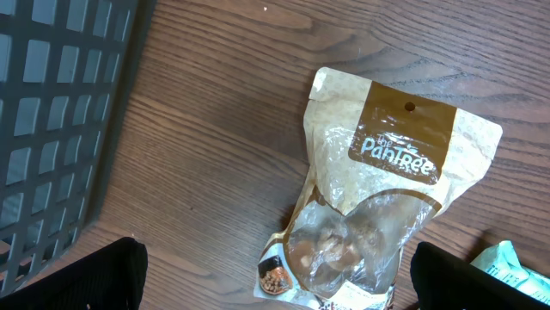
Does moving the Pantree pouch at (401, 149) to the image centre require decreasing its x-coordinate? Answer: yes
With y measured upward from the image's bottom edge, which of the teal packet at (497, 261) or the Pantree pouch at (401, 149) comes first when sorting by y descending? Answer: the Pantree pouch
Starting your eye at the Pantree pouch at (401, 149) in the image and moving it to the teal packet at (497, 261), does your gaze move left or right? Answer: right
